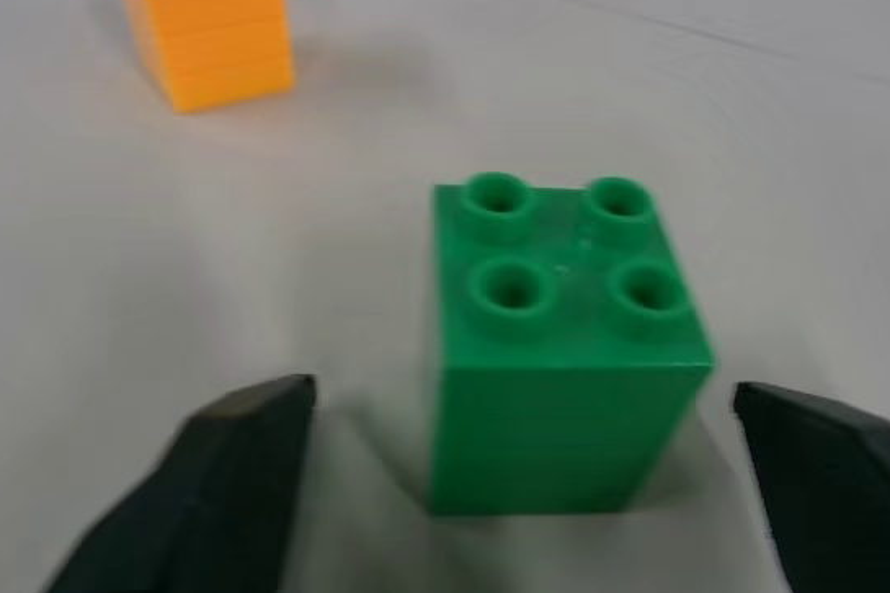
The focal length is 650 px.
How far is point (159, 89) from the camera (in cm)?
16.2
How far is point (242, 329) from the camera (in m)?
0.113
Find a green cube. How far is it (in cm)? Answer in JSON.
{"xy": [562, 330], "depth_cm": 7.9}
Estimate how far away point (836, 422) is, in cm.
7.4
